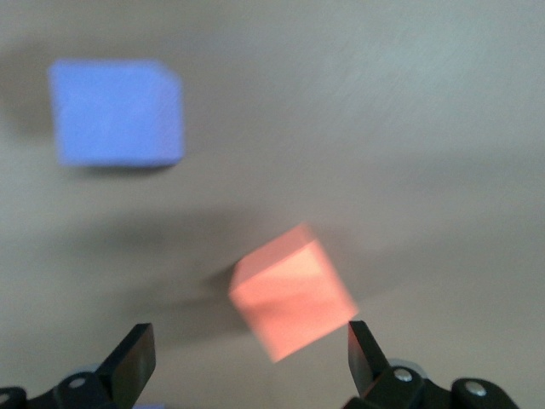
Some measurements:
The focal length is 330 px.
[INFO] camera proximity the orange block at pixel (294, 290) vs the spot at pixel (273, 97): The orange block at pixel (294, 290).
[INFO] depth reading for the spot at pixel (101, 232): 26.3 cm.
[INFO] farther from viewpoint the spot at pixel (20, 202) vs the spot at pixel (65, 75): The spot at pixel (20, 202).
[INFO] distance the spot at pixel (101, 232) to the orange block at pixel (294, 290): 16.4 cm.
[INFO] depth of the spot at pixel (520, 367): 29.0 cm.
